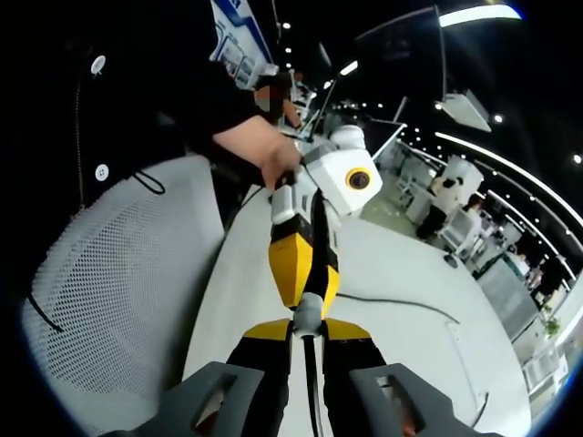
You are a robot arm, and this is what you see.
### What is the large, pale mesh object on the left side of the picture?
A mesh chair

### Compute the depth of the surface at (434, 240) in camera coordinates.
The depth is 2610 mm.

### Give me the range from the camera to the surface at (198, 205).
Roughly 294 mm from the viewpoint.

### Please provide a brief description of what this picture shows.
A fisheye view shows a hand holding a white, yellow and black device above a long white surface, with mesh seating at the left and people in a large, dark-ceilinged room in the background.

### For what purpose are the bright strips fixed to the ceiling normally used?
They are normally used to illuminate the room.

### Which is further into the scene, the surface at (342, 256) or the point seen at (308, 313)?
I'd go with the surface at (342, 256).

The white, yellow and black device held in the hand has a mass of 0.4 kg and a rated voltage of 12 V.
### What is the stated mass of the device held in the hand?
0.4 kg

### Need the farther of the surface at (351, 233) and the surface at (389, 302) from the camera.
The surface at (351, 233) is farther.

